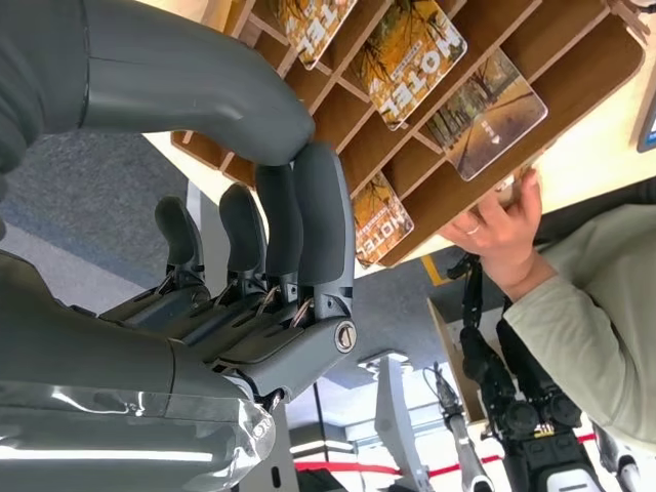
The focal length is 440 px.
Give me the depth of the cards at pixel column 409, row 57. Use a full sentence.

The cards at pixel column 409, row 57 appear at a camera distance of 0.21 meters.

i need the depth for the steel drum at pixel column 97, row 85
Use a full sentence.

I can't tell, because I don't see any steel drum.

